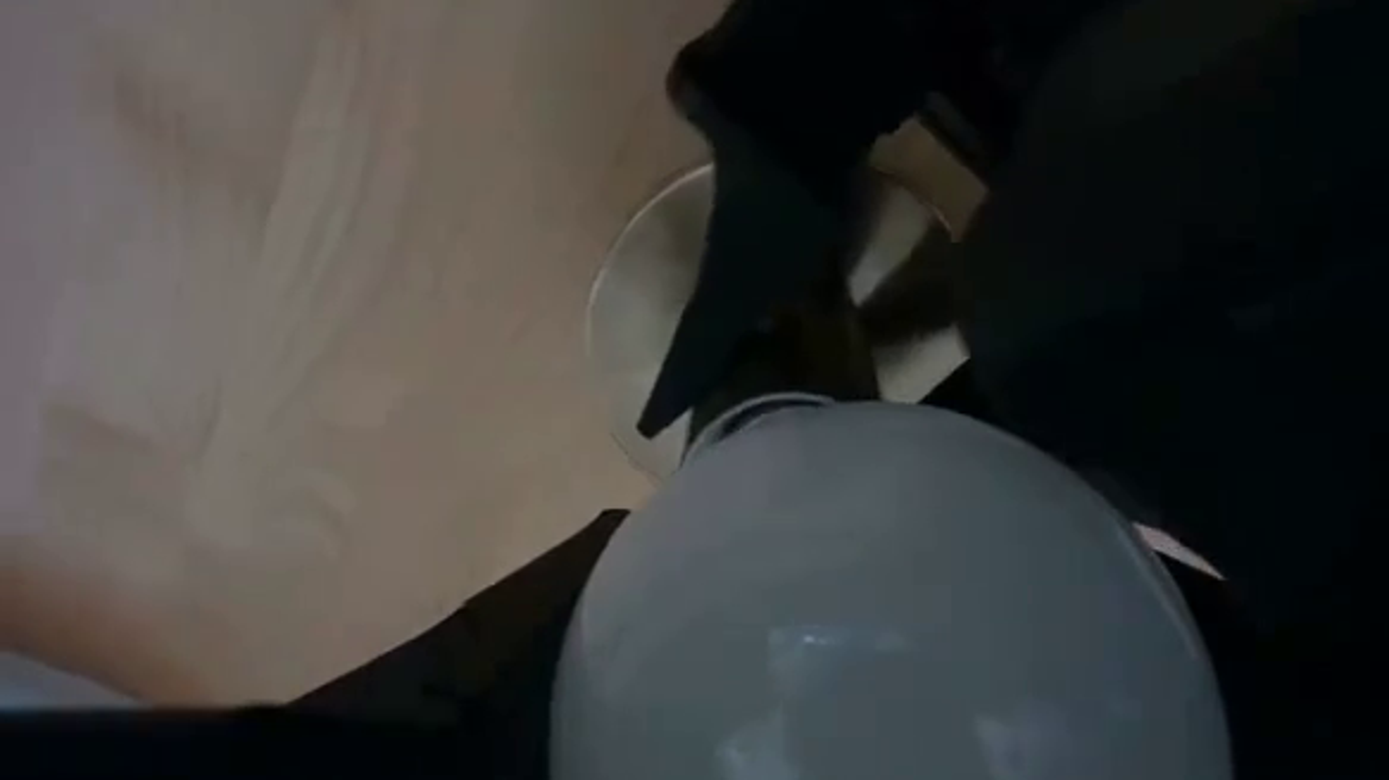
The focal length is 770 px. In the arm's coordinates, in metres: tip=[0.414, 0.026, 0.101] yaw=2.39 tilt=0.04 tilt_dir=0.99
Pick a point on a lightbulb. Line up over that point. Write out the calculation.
Lightbulb: at (890, 633)
Where the gripper would land: (838, 545)
Offset right in the picture ≈ 0.000 m
Offset up in the picture ≈ 0.016 m (measured parallel to the ground, though from here the point appears below the landing spot)
Picture right, in the arm's axes = (cos(yaw), sin(yaw)) = (cos(2.39), sin(2.39)) = (-0.731, 0.683)
Picture up, in the arm's axes = (-sin(yaw), cos(yaw)) = (-0.683, -0.731)
Move = offset right × picture right + offset up × picture up = 0.000 × (-0.731, 0.683) + 0.016 × (-0.683, -0.731) = (-0.011, -0.012) m
Target = tip + move = (0.414, 0.026) + (-0.011, -0.012) = (0.403, 0.014) m
Length of the move = √((-0.011)² + (-0.012)²) = 0.016 m
Lined up before moving (within 0.02 m)? 0.016 < 0.02, so yes
